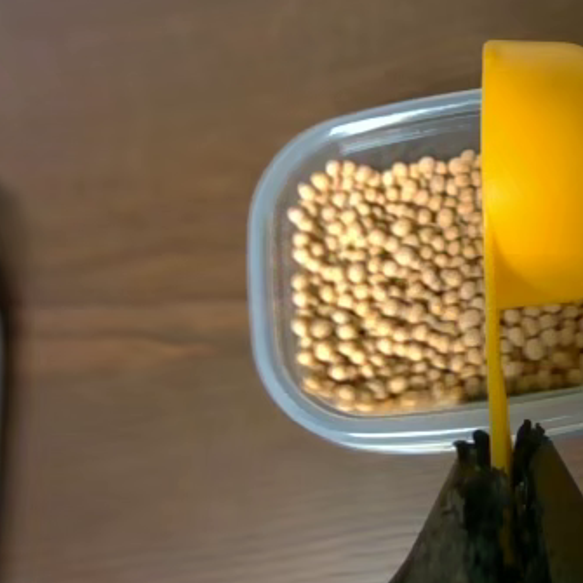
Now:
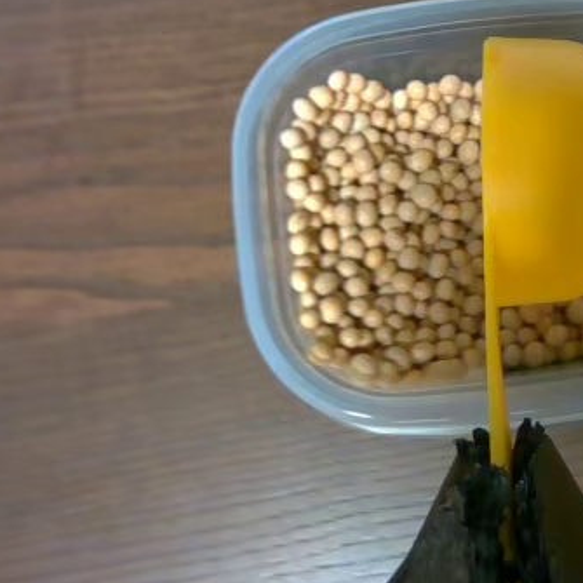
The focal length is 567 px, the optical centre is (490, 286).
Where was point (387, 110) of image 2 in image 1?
[377, 187]
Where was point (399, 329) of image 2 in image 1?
[380, 366]
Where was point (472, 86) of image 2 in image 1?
[446, 163]
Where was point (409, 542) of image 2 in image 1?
[409, 547]
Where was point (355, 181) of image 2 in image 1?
[350, 246]
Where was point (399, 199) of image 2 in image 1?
[384, 259]
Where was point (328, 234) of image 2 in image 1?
[326, 289]
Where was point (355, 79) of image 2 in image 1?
[348, 165]
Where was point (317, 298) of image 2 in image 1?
[314, 341]
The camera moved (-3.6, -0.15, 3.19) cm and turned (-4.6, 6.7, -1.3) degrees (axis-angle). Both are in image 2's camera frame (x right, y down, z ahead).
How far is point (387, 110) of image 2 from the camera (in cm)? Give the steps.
Match in image 1: (377, 187)
Lens distortion: small
Corrected for the turn = (377, 187) rotated by (4.6, -6.7, 1.3) degrees = (306, 132)
Parallax in x = 306 - 387 = -81 px
Pixels from centre = 306 - 490 = -184 px
Depth = (focal length * move right - pixels from centre * move ahead) / parallax = (567 * (-3.6) - (-184) * 3.19) / (-81) = (-2041.2 - (-586.96)) / (-81) = -1454.24 / (-81) = 18.0 cm
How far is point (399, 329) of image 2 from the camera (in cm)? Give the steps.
Match in image 1: (380, 366)
Lens distortion: small
Corrected for the turn = (380, 366) rotated by (4.6, -6.7, 1.3) degrees = (309, 318)
Parallax in x = 309 - 399 = -90 px
Pixels from centre = 309 - 490 = -181 px
Depth = (focal length * move right - pixels from centre * move ahead) / parallax = (567 * (-3.6) - (-181) * 3.19) / (-90) = (-2041.2 - (-577.39)) / (-90) = -1463.81 / (-90) = 16.3 cm
